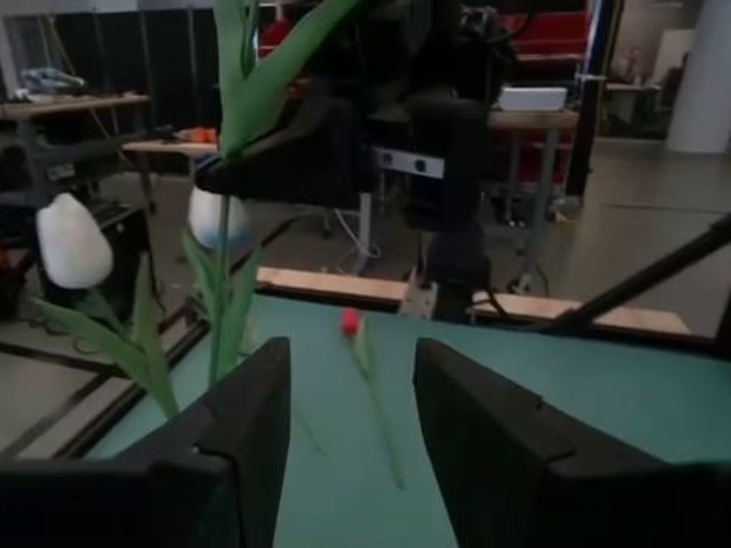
How far left or right of the fingertips is the white tulip at (75, 248)? (Unit: inches) left by 5.3
What's the distance to the white tulip at (75, 248) from the camera position? (Unit: inches) Leave out the unit. 10.0
